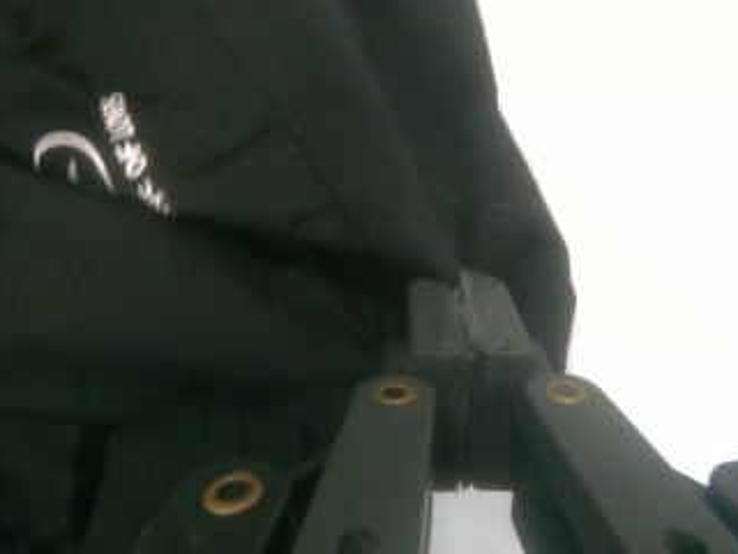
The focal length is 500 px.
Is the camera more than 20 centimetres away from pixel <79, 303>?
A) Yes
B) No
B)

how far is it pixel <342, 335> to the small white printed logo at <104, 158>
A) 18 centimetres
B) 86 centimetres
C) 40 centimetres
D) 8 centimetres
D)

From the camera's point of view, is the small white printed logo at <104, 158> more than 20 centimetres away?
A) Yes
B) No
B)

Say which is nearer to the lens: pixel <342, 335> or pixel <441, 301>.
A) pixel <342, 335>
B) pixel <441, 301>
B)

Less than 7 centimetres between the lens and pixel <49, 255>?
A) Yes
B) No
B)

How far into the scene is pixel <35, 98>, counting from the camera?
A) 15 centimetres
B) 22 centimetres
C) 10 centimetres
A)

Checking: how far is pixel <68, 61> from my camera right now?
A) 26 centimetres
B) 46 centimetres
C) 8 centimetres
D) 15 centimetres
D)

